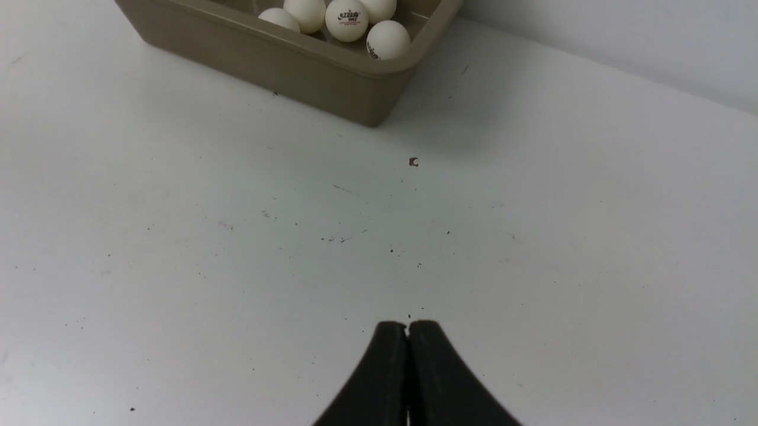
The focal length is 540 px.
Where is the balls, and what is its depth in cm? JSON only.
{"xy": [346, 18], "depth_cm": 48.1}
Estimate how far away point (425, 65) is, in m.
0.509
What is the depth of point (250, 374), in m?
0.333
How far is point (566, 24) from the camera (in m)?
0.521
